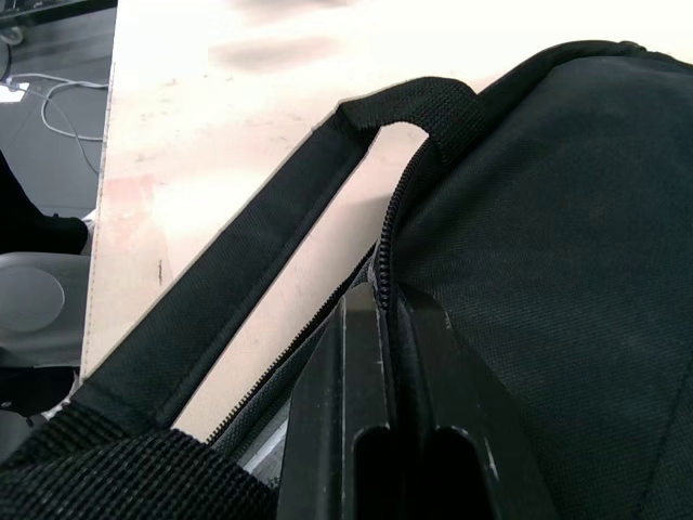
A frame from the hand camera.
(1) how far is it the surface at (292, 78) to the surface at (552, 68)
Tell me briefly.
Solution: Looks like 12.9 cm.
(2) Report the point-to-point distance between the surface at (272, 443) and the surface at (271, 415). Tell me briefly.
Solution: Estimated: 0.6 cm.
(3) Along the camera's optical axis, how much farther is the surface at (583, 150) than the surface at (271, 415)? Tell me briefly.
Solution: Close to 3.0 cm.
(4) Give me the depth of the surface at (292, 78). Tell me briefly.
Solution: The surface at (292, 78) sits about 22.8 cm away.
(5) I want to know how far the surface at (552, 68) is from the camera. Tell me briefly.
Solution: It's about 16.6 cm away.
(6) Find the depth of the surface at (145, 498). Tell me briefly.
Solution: Somewhere near 6.3 cm.
